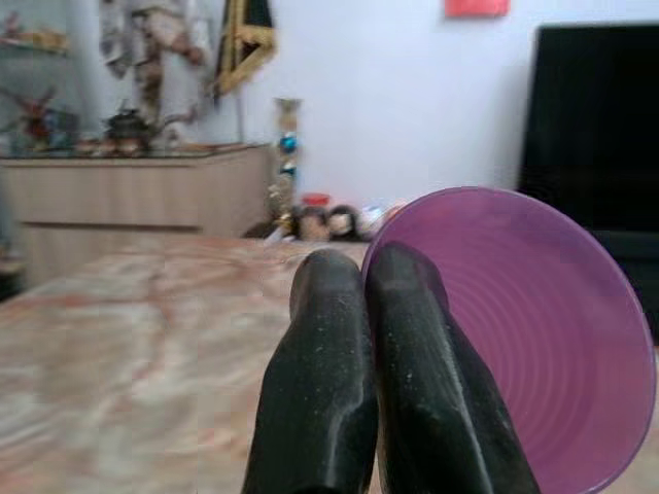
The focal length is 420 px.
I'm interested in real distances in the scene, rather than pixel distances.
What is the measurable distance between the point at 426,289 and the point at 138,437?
1.195ft

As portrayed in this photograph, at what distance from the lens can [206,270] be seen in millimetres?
753

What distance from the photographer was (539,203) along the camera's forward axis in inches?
4.10

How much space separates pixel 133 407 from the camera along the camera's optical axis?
38.9 centimetres

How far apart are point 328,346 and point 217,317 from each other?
534mm

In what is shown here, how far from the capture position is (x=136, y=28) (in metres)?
1.254

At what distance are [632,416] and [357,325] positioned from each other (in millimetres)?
73

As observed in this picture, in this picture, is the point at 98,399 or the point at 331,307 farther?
the point at 98,399

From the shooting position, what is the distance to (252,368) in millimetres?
450

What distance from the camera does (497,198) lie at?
0.355 feet

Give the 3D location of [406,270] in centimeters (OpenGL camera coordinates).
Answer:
(1.5, -0.5, -8.4)

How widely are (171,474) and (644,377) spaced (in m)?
0.326

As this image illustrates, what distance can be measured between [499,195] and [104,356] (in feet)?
1.625

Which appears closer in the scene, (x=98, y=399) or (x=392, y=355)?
(x=392, y=355)

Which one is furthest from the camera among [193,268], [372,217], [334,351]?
[372,217]

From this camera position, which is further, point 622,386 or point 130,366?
point 130,366

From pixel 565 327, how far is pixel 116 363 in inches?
18.60

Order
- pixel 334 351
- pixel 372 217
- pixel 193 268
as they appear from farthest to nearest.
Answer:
pixel 372 217 → pixel 193 268 → pixel 334 351

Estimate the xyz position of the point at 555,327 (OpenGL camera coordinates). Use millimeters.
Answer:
(63, -24, -115)

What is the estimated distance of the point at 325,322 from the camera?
2.61 inches

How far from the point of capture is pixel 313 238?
1.435 meters

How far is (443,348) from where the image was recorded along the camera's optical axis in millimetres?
63

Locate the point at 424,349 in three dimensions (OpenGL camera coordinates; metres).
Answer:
(0.014, -0.016, -0.063)
